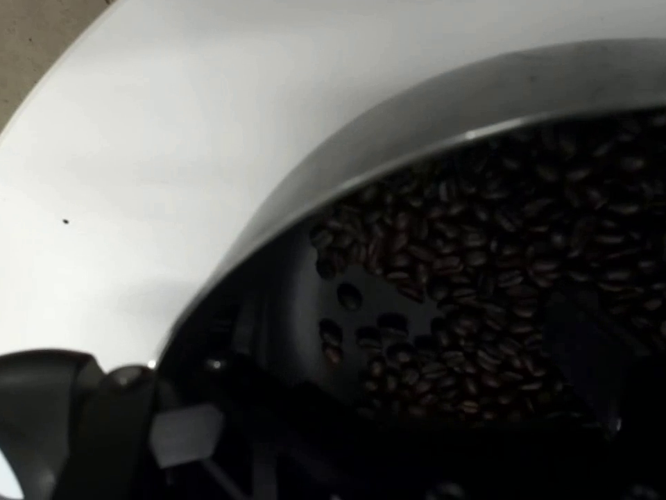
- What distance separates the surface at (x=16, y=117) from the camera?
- About 20.7 cm from the camera.
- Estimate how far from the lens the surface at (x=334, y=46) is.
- Approximately 17.6 cm.
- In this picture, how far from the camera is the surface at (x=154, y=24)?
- Approximately 18.1 cm.
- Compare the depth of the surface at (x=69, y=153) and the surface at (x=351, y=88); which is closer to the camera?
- Looks like the surface at (x=351, y=88).
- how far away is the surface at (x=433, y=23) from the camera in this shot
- Estimated at 16.8 cm.
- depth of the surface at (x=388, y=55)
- 17.5 cm, roughly.
